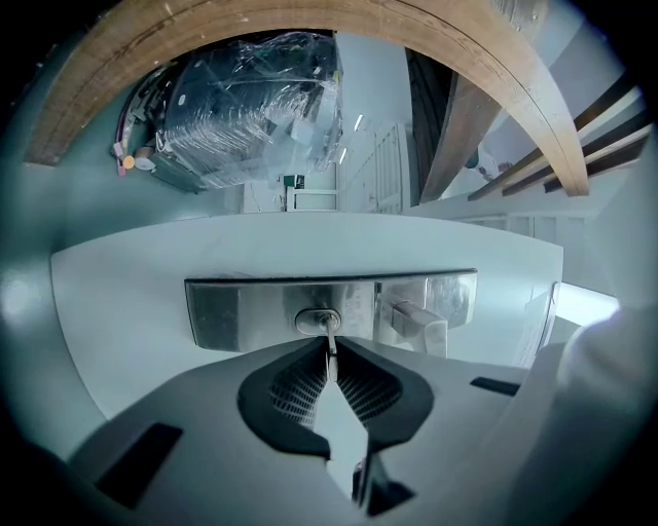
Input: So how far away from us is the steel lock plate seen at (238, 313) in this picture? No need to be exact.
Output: 12 cm
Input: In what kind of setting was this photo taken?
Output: Indoors, at a white door or panel
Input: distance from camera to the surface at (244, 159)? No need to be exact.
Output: 65 cm
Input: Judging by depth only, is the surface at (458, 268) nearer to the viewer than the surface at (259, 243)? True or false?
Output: false
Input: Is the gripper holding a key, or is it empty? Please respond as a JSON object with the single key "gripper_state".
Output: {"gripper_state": "holding a key"}
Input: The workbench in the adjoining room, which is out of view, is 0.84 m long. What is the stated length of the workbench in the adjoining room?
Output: The workbench is stated to be 0.84 m long.
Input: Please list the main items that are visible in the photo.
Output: Metal plate, key, gripper, plastic-wrapped load, curved wooden piece
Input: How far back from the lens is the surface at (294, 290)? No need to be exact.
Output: 12 cm
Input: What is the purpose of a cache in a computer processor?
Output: A cache stores frequently used data close to the processor so that it can be accessed more quickly than from main memory.
